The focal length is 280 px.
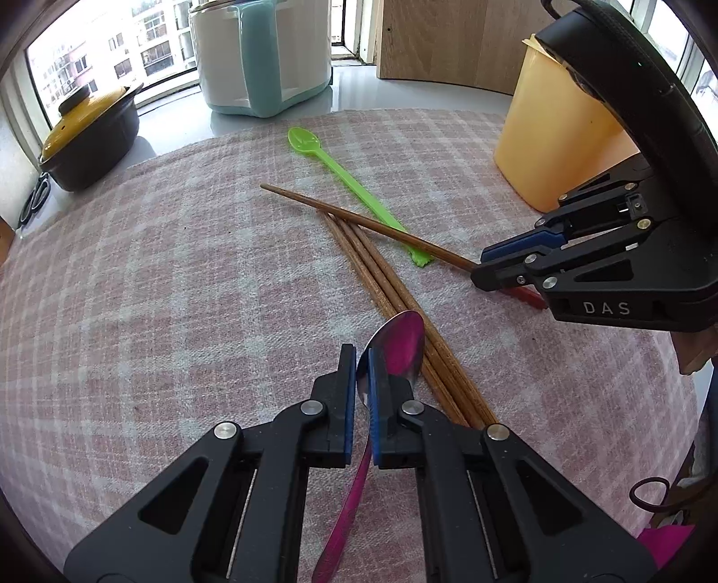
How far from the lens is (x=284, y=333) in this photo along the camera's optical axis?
0.473 feet

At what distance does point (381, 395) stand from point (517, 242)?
11.7 centimetres

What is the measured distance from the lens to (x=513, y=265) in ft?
0.432

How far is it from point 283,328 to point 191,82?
458mm

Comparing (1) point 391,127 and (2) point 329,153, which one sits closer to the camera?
(2) point 329,153

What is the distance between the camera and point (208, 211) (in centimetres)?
18.1

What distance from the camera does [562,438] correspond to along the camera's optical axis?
0.389ft

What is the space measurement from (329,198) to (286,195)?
0.031 m

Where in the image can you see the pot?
(90, 134)

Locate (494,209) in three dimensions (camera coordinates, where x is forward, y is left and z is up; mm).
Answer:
(202, -109, 60)

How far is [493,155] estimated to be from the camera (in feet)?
0.780

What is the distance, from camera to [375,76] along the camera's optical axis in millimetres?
335

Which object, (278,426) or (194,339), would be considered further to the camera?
(194,339)

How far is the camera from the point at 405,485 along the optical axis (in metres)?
0.110

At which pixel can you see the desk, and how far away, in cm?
[179,130], 24.8 cm

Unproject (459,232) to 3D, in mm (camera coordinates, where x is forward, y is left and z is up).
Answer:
(186, -71, 36)

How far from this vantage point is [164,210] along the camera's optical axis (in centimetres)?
18.0

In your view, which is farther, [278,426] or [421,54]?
[421,54]

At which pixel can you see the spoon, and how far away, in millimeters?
[400,345], 120 millimeters

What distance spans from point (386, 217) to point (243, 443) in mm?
156
